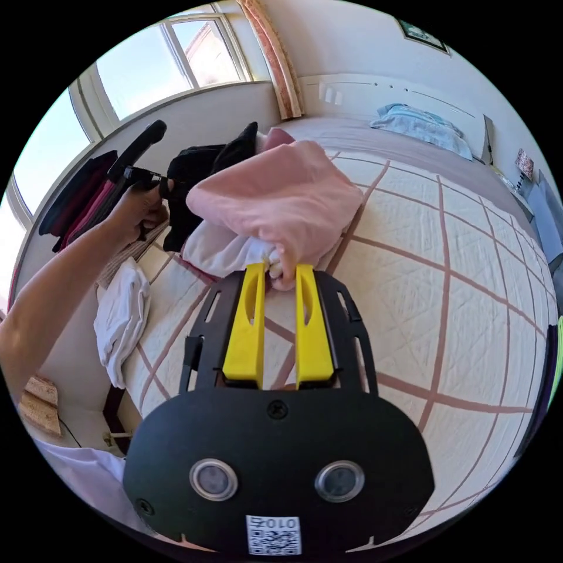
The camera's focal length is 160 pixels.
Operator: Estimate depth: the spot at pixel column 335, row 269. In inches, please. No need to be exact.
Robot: The camera is 9 in from the spot at pixel column 335, row 269.
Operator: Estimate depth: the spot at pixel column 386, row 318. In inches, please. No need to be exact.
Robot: The camera is 7 in from the spot at pixel column 386, row 318.
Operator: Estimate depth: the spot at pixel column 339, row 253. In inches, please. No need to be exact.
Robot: The camera is 10 in from the spot at pixel column 339, row 253.
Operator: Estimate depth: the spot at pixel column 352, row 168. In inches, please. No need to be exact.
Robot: The camera is 15 in from the spot at pixel column 352, row 168.
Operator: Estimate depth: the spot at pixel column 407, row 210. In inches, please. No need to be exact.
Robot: The camera is 11 in from the spot at pixel column 407, row 210.
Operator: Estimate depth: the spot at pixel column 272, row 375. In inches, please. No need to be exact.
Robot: The camera is 7 in from the spot at pixel column 272, row 375.
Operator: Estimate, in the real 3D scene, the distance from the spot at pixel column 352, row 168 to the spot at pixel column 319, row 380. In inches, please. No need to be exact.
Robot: Approximately 21 in.
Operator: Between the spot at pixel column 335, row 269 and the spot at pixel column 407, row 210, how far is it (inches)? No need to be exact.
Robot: I get 9 in.
